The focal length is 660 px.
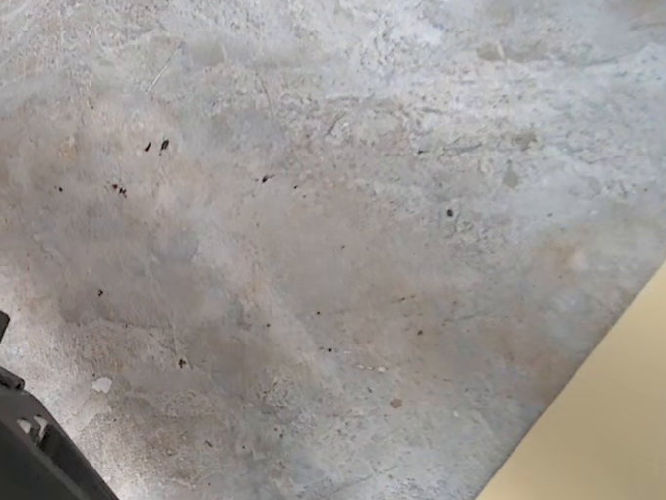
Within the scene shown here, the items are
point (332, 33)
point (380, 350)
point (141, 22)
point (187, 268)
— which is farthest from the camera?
point (141, 22)

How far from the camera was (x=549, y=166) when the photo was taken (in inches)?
10.72

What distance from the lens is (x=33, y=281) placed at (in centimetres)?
29.3

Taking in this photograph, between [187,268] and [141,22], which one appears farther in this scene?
[141,22]

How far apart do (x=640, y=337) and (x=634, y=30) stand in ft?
0.321

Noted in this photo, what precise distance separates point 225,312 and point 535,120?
0.123 m

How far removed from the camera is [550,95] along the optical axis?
0.919ft

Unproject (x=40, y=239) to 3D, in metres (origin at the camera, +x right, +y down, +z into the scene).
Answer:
(-0.137, -0.007, 0.299)

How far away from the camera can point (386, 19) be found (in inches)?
11.83

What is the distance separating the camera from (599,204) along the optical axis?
0.871 feet

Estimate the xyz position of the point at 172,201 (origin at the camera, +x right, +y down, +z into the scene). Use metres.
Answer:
(-0.070, -0.020, 0.293)

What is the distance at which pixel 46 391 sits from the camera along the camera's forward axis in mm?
275

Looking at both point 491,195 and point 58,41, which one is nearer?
point 491,195

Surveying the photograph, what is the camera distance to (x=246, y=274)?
0.909ft

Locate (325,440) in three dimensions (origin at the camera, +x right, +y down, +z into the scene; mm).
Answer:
(-3, 66, 253)

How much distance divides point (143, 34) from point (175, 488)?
19.9 centimetres

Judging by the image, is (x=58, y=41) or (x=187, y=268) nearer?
(x=187, y=268)

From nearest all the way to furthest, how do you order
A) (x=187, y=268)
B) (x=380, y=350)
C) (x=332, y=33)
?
(x=380, y=350) → (x=187, y=268) → (x=332, y=33)

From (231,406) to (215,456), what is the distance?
1.9cm

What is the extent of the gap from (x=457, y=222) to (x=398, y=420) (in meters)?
0.069

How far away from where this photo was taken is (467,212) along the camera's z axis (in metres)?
0.271

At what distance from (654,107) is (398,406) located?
119 millimetres

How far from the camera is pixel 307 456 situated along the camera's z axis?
251 mm
